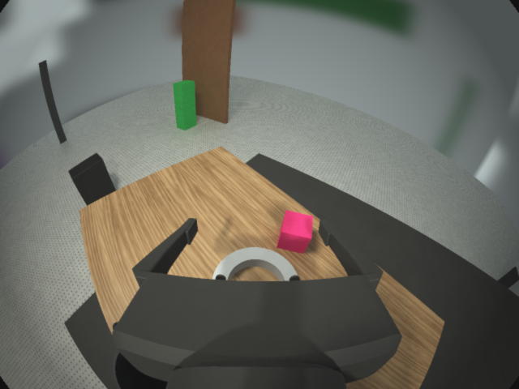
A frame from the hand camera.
Question: What forward distance along the gripper's axis separates the fingertips from the block at column 295, row 232? A rough figure will do. Reply in plain English.
Answer: In the pointing direction, the distance still to close between the jaws and the block at column 295, row 232 is 97 mm.

Question: In this picture, the block at column 295, row 232 is left of the gripper or right? Reply in plain English.
Answer: In this image, the block at column 295, row 232 sits on the gripper's right.

Question: How much do the fingers need to go left or right to get in line with point column 349, row 206? A rough figure will do. Reply in plain English.
Answer: To line the gripper up with point column 349, row 206, it needs to move 194 mm to the right.

Question: Is point column 317, row 244 on the gripper's right or left side? Reply in plain English.
Answer: Relative to the end effector, point column 317, row 244 falls on the right.

Question: how far ahead along the gripper direction is point column 317, row 244
A rough figure will do. Reply in plain English.
Answer: Point column 317, row 244 lies ahead of the gripper tips, along the gripper axis, by 125 mm.

